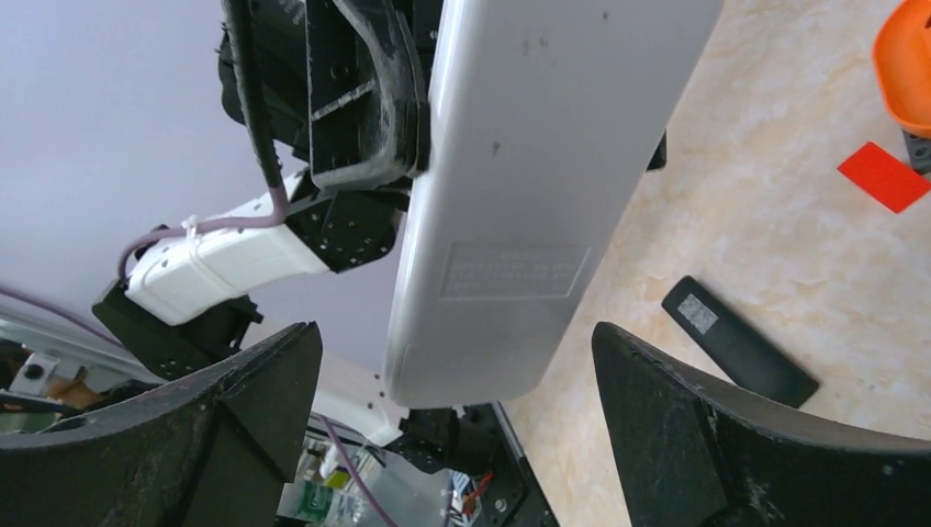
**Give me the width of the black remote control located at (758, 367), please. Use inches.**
roughly 1.5 in

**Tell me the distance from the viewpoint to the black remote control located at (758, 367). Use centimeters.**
roughly 34.5 cm

